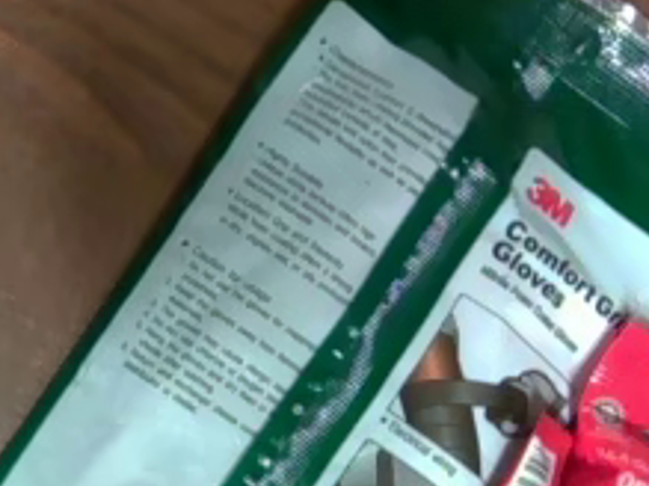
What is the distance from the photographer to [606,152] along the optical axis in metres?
0.29

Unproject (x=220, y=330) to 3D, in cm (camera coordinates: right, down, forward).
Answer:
(-2.8, 2.3, 25.8)

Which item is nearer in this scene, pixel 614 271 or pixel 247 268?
pixel 247 268

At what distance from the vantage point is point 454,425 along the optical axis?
0.882 feet

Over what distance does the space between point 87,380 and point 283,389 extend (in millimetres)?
53

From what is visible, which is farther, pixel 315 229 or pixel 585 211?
pixel 585 211

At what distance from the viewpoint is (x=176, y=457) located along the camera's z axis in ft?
0.82

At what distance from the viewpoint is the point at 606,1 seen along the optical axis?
0.30 meters

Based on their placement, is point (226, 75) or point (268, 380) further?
point (226, 75)

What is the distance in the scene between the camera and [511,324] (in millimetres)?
277

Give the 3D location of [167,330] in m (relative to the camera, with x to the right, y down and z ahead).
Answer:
(-0.042, 0.023, 0.254)

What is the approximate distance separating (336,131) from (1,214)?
0.10 m

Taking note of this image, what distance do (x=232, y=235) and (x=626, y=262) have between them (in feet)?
0.36

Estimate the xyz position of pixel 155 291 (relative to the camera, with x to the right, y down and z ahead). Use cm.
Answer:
(-4.6, 1.3, 25.6)

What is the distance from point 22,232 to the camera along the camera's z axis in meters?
0.26

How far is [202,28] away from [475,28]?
0.247 ft

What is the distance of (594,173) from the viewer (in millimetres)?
290

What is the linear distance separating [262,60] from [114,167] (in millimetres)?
52

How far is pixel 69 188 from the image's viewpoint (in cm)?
26.5

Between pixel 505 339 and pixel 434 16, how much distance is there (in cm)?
9.1

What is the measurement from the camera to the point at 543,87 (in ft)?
0.95
